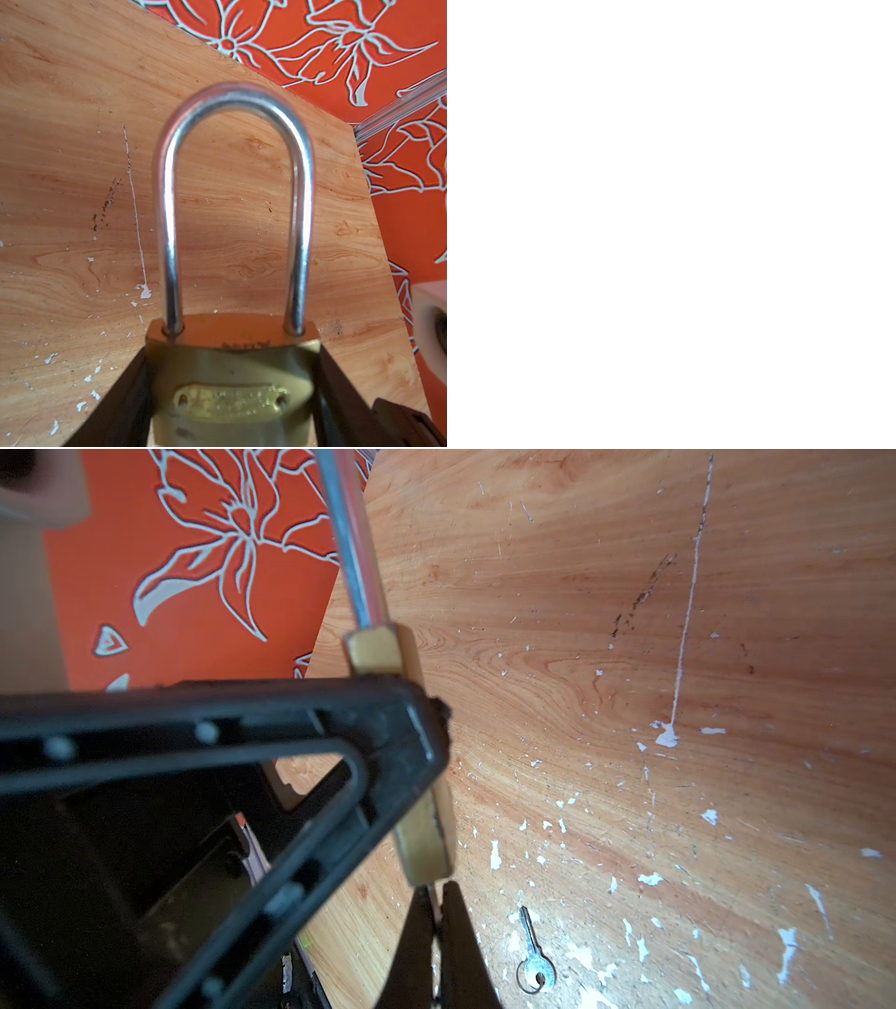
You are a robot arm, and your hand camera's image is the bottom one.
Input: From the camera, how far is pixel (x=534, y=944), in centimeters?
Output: 21.0 centimeters
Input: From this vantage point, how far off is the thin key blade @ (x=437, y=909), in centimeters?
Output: 7.9 centimeters
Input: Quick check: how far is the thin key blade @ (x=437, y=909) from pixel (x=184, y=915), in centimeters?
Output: 6.4 centimeters
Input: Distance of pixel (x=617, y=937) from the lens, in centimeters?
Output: 18.1 centimeters
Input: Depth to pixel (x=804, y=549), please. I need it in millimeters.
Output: 164 millimeters
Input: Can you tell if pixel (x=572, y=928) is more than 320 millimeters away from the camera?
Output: no
